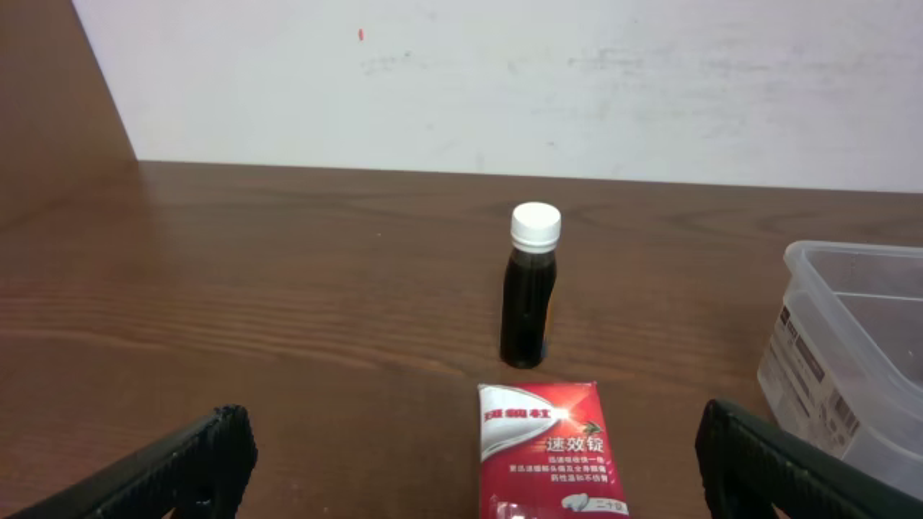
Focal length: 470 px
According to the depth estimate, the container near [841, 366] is 0.229 m from the camera.
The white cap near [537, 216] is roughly 0.029 m across.
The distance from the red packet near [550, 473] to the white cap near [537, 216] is 0.140 m.
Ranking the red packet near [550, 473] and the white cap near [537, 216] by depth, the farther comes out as the white cap.
